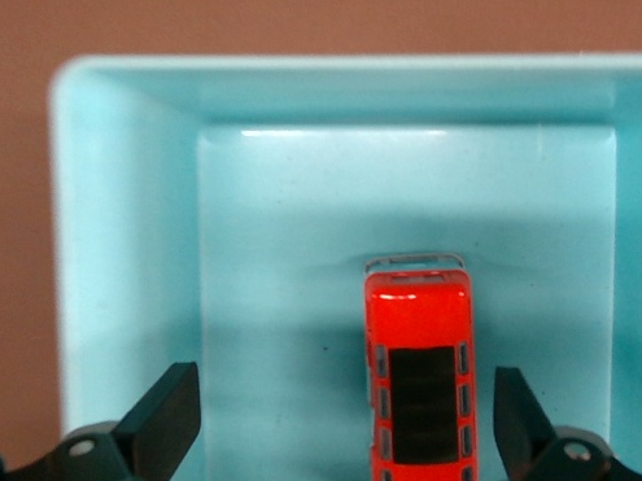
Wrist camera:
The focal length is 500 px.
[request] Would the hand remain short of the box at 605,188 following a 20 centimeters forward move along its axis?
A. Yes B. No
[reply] B.
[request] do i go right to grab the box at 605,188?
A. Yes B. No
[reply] A.
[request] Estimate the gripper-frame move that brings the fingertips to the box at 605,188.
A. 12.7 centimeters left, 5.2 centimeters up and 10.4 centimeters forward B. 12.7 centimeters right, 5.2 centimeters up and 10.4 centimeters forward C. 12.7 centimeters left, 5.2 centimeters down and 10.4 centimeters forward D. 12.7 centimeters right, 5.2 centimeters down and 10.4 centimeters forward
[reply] B.
